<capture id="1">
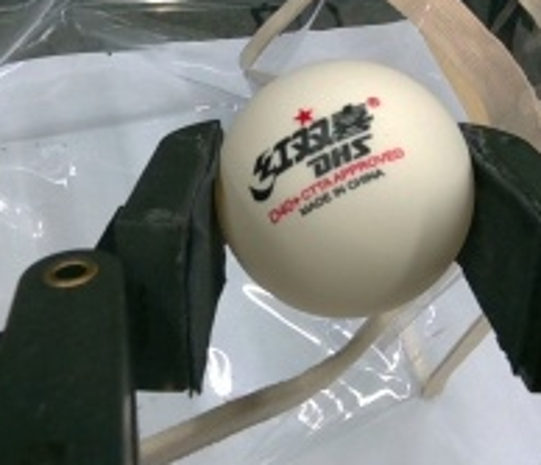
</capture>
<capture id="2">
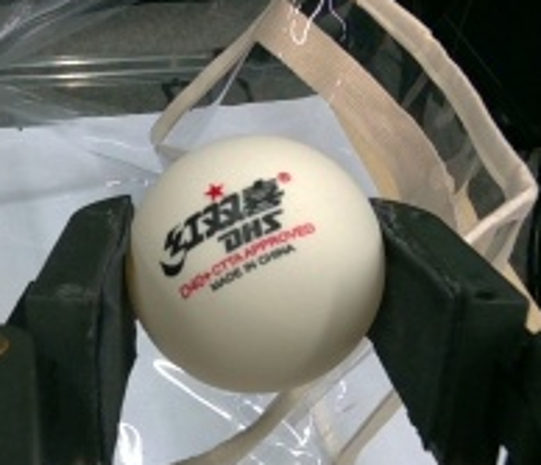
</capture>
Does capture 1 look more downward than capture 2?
Yes

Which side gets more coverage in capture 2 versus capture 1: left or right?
Right

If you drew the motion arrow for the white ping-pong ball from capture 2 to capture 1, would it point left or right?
Right

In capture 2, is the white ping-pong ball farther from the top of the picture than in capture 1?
Yes

